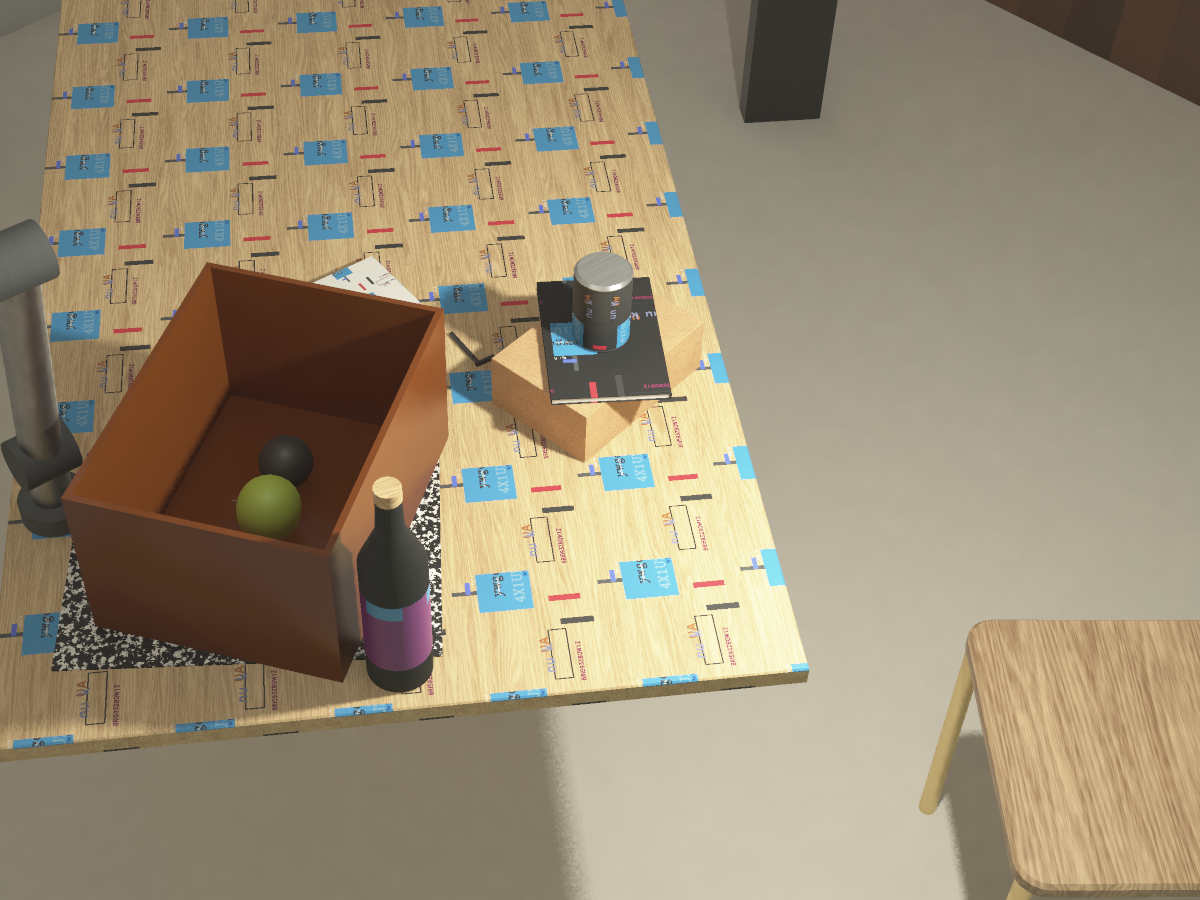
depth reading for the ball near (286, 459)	218 centimetres
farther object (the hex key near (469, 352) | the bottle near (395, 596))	the hex key
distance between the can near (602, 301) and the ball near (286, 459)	43 centimetres
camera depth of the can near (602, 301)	222 centimetres
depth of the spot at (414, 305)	214 centimetres
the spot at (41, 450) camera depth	206 centimetres
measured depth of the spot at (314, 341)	222 centimetres
